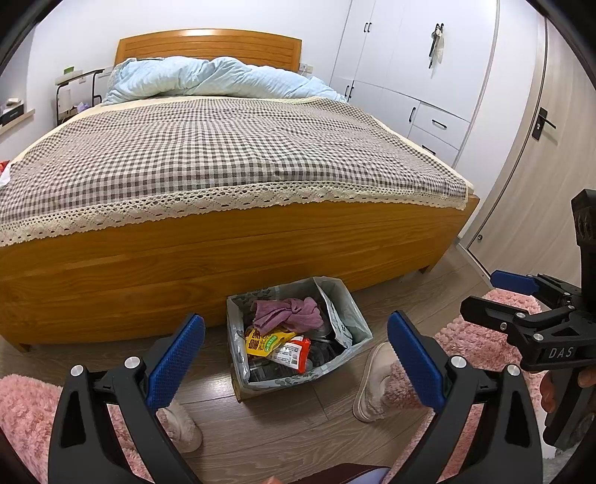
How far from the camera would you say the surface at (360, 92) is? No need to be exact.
166 cm
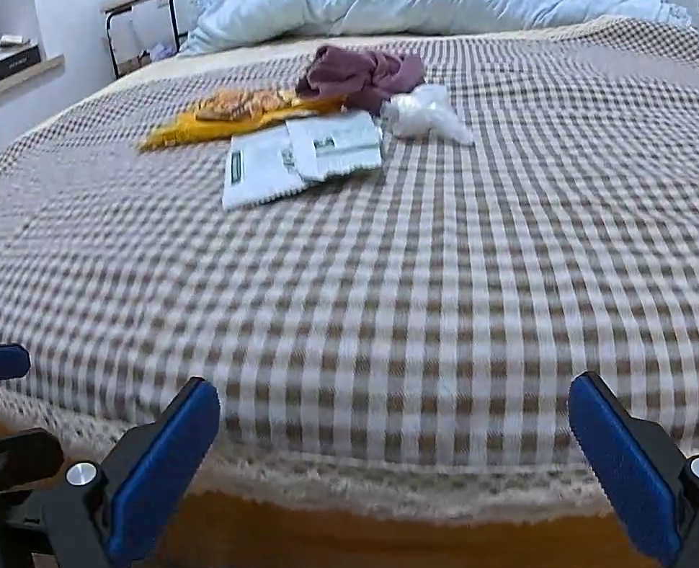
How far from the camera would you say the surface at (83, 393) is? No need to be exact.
19 cm
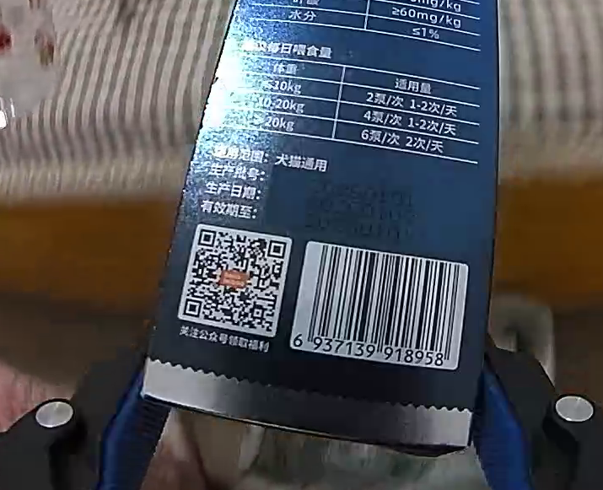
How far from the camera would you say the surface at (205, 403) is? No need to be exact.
9 cm
